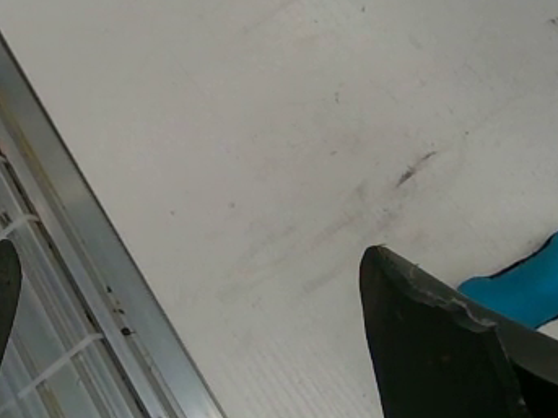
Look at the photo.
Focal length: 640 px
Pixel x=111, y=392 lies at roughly 0.377 m from the camera.
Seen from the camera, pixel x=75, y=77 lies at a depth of 0.422 m.
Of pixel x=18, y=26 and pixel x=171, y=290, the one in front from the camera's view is pixel x=171, y=290.
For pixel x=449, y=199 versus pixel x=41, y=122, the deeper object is pixel x=41, y=122.
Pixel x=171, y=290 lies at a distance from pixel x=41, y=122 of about 0.157 m.
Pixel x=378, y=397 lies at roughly 0.338 m from the camera.
